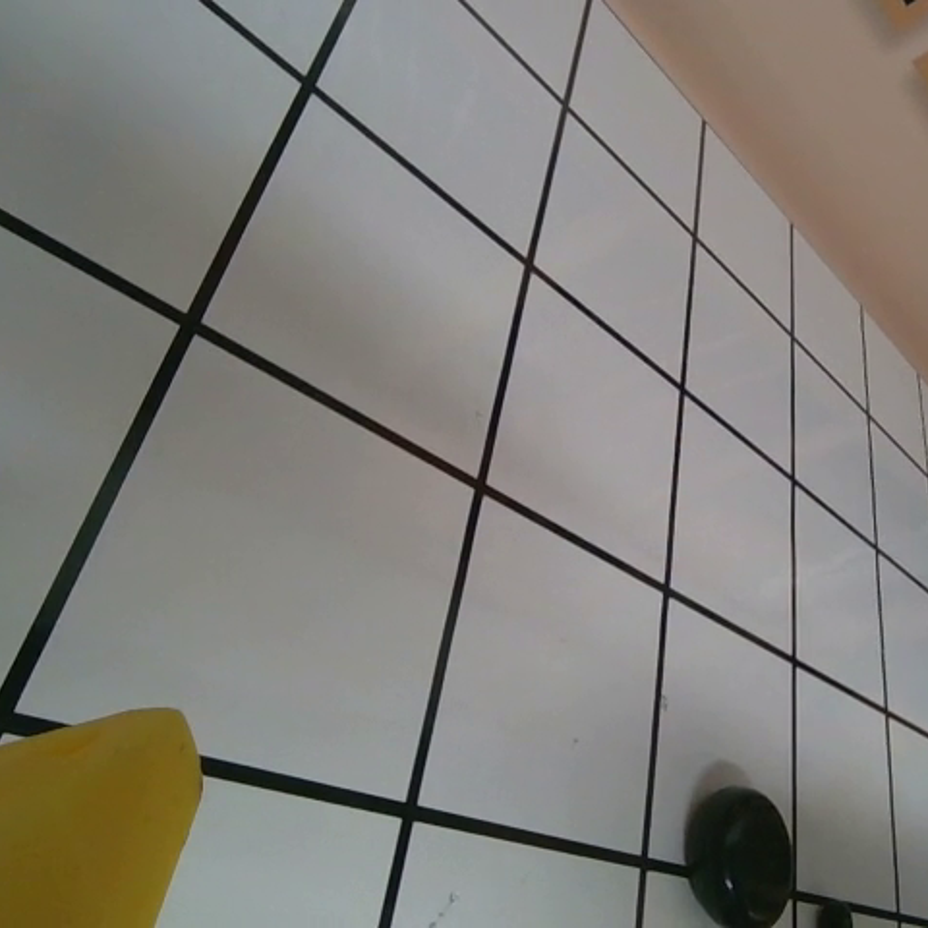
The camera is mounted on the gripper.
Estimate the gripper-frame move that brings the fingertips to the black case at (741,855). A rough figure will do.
Right: 0.06m, down: 0.17m, forward: 0.11m
